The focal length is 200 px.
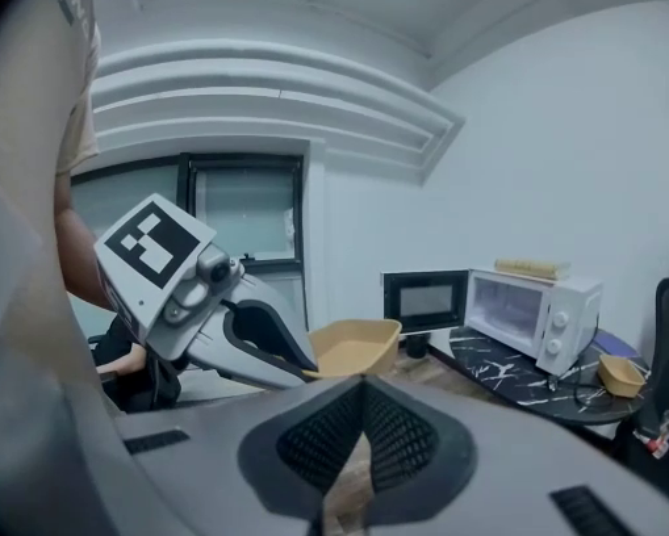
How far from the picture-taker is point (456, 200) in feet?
4.10

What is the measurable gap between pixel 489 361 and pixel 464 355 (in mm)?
82

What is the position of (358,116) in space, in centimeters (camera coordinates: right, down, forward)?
(13.9, -111.8, 125.5)

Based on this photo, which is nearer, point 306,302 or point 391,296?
point 391,296

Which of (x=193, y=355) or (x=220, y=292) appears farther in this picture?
(x=220, y=292)

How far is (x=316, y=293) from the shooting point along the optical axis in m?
1.42

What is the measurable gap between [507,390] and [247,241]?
1.69 metres

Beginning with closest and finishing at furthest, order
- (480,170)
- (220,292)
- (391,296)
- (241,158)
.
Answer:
(220,292) < (391,296) < (480,170) < (241,158)

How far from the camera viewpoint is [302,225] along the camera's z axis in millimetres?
1512

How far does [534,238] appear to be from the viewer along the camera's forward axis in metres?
0.74

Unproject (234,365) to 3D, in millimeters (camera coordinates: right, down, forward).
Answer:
(-79, 74, 139)

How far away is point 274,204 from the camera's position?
5.036 ft

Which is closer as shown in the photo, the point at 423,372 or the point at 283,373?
the point at 283,373

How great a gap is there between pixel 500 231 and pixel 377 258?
0.90 metres

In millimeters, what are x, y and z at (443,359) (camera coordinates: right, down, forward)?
(941, 812, 1474)

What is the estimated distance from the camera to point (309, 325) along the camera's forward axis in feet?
5.27

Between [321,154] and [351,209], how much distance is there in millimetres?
448

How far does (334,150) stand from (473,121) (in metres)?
1.04

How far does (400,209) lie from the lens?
1553mm

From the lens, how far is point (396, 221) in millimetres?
1552

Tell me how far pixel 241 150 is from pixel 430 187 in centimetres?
152.9

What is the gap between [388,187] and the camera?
1509mm

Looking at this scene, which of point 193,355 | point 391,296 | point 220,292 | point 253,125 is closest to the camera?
point 193,355
